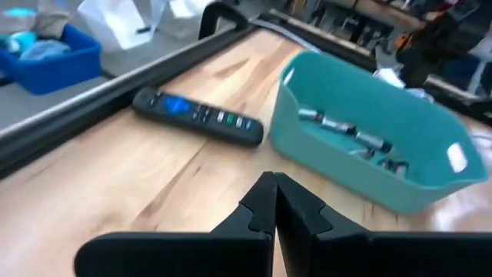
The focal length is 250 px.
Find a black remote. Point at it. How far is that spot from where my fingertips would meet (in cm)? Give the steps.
Where the fingertips would meet: pixel (271, 184), depth ≈ 11.0 cm
Black remote: pixel (195, 116), depth ≈ 25.6 cm
Forward = object depth - fingertip depth = 25.6 - 11.0 = 14.6 cm
Right of the fingertips ≈ -6.4 cm
Down from the fingertips ≈ -4.4 cm
Straight-line distance = sqrt(forward^2 + right^2 + down^2) = sqrt(14.6^2 + (-6.4)^2 + (-4.4)^2) = 16.5 cm
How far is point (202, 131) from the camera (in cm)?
25.2
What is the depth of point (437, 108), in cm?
29.6
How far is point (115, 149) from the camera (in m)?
0.22
